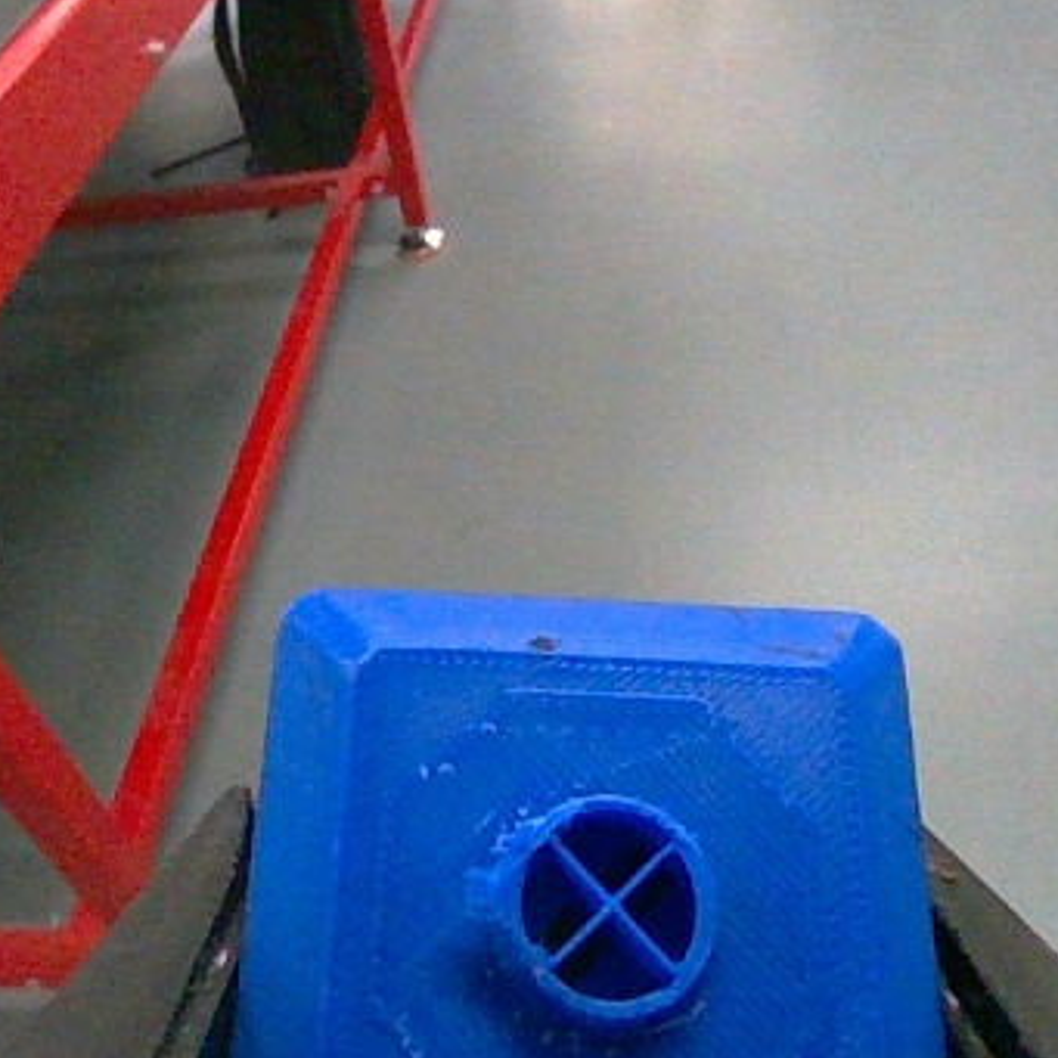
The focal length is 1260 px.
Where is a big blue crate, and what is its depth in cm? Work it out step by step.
Position in the image: (594, 926)
Opposite edges: (249, 913), (929, 913)
Apparent size = 929 − 249 = 680 px
Physical size ≈ 3.9 cm
Distance from the camera = focal length × physical size / apparent size = 1260 × 3.9 / 680 = 7.2 cm
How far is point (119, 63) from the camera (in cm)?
102.4
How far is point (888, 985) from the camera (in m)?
0.071
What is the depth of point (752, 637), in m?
0.079
